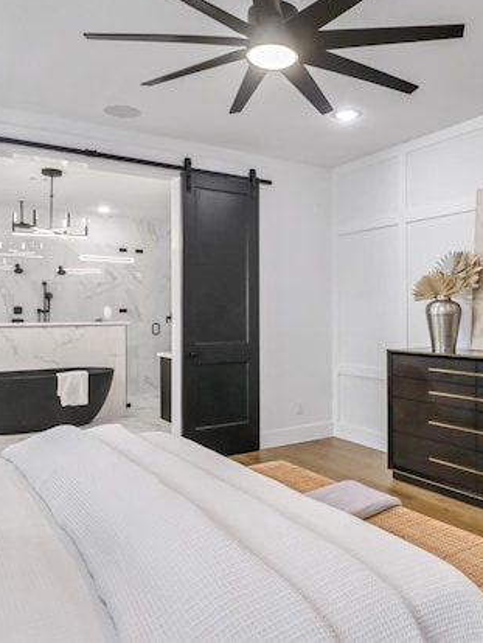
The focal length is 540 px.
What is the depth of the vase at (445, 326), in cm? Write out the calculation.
Opposite edges: (444, 298), (444, 353)
Physical span ≈ 36.7 cm
Apparent span = 353 - 298 = 55 px
Depth = focal length × physical span / apparent span = 540 × 36.7 / 55 = 360.3 cm
